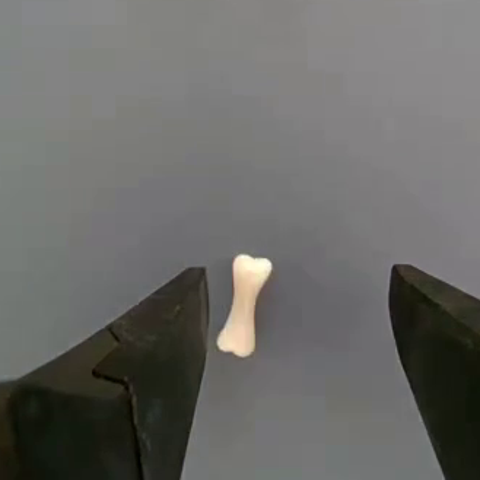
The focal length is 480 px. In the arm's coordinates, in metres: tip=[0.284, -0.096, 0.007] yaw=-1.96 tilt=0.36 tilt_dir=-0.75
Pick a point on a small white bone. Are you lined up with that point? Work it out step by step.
Small white bone: at (242, 305)
Spot straight below the gripper: (285, 288)
Gap right in the picture ≈ -0.011 m
Gap up in the picture ≈ -0.003 m
Picture right, in the arm's axes = (cos(yaw), sin(yaw)) = (cos(-1.96), sin(-1.96)) = (-0.379, -0.925)
Picture up, in the arm's axes = (-sin(yaw), cos(yaw)) = (0.925, -0.379)
Move = gap right × picture right + gap up × picture up = -0.011 × (-0.379, -0.925) + (-0.003) × (0.925, -0.379) = (0.001, 0.011) m
New position = tip + move = (0.284, -0.096) + (0.001, 0.011) = (0.285, -0.085) m
Distance to move = √(0.001² + 0.011²) = 0.011 m
Lined up (within 0.02 m)? 0.011 < 0.02, so yes
